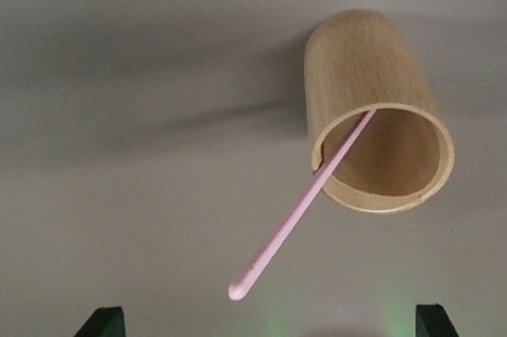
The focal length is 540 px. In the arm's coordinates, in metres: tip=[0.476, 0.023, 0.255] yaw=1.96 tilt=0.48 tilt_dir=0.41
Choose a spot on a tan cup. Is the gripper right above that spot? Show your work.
Tan cup: pixel (361, 65)
Spot straight below the gripper: (281, 1)
Error right in the image ~ 0.047 m
Error up in the image ~ -0.009 m
Image right, in the arm's axes = (cos(yaw), sin(yaw)) = (cos(1.96), sin(1.96)) = (-0.379, 0.925)
Image up, in the arm's axes = (-sin(yaw), cos(yaw)) = (-0.925, -0.379)
Move = error right * image right + error up * image up = 0.047 * (-0.379, 0.925) + (-0.009) * (-0.925, -0.379) = (-0.009, 0.047) m
New position = tip + move = (0.476, 0.023) + (-0.009, 0.047) = (0.467, 0.070) m
Length of the move = sqrt((-0.009)**2 + 0.047**2) = 0.048 m
Lined up (within 0.02 m)? 0.048 >= 0.02, so no
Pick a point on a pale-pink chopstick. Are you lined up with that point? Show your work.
Pale-pink chopstick: pixel (238, 290)
Spot straight below the gripper: (281, 1)
Error right in the image ~ -0.019 m
Error up in the image ~ -0.057 m
Image right, in the arm's axes = (cos(yaw), sin(yaw)) = (cos(1.96), sin(1.96)) = (-0.379, 0.925)
Image up, in the arm's axes = (-sin(yaw), cos(yaw)) = (-0.925, -0.379)
Move = error right * image right + error up * image up = -0.019 * (-0.379, 0.925) + (-0.057) * (-0.925, -0.379) = (0.060, 0.004) m
New position = tip + move = (0.476, 0.023) + (0.060, 0.004) = (0.536, 0.027) m
Length of the move = sqrt(0.060**2 + 0.004**2) = 0.060 m
Lined up (within 0.02 m)? 0.060 >= 0.02, so no
